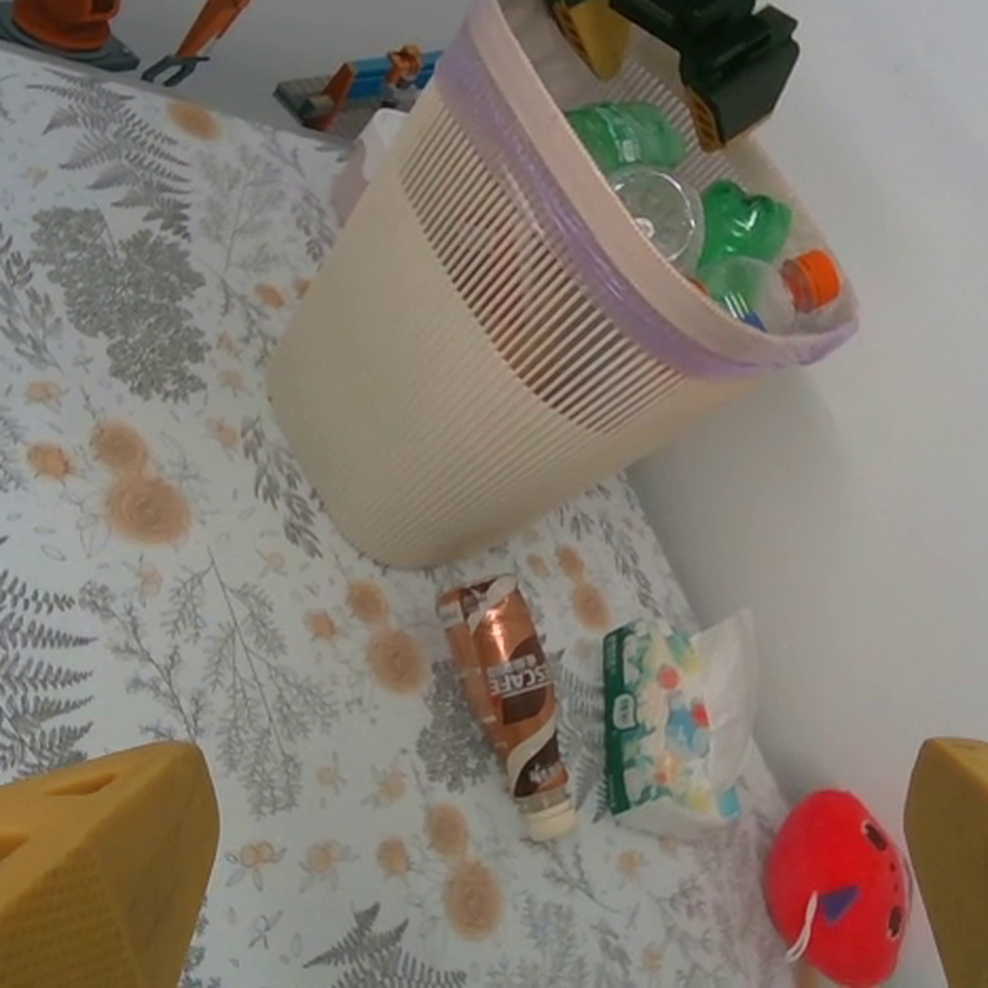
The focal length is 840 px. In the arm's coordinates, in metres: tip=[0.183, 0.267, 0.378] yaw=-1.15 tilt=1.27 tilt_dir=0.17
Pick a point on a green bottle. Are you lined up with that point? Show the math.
Green bottle: at (623, 136)
Going straight down, the gripper lands: left of the image
Offset right in the image ~ 0.106 m
Offset up in the image ~ 0.409 m
Image right, in the arm's axes = (cos(yaw), sin(yaw)) = (cos(-1.15), sin(-1.15)) = (0.408, -0.913)
Image up, in the arm's axes = (-sin(yaw), cos(yaw)) = (0.913, 0.408)
Move = offset right * image right + offset up * image up = 0.106 * (0.408, -0.913) + 0.409 * (0.913, 0.408) = (0.417, 0.070) m
Goal = tip + move = (0.183, 0.267) + (0.417, 0.070) = (0.600, 0.337) m
Length of the move = sqrt(0.417**2 + 0.070**2) = 0.423 m
Lined up (within 0.02 m)? 0.423 >= 0.02, so no
